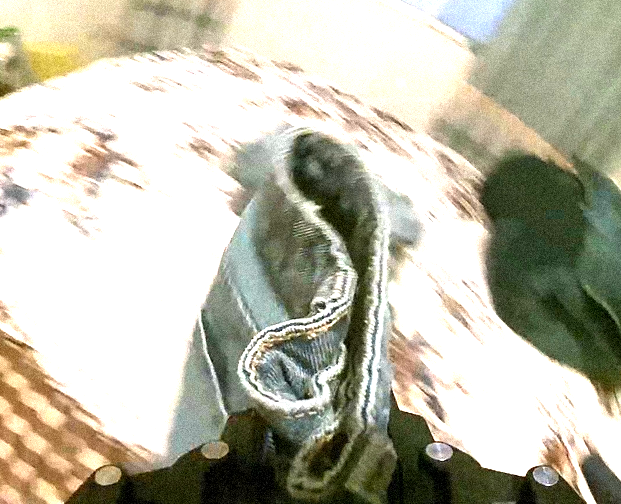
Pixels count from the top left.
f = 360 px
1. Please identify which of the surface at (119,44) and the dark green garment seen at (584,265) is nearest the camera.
dark green garment seen at (584,265)
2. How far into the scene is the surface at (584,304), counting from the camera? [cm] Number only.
54.8
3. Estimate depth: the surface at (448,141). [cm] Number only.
161.1
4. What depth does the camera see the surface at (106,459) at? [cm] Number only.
23.1
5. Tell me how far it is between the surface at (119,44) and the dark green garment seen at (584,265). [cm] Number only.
245.4
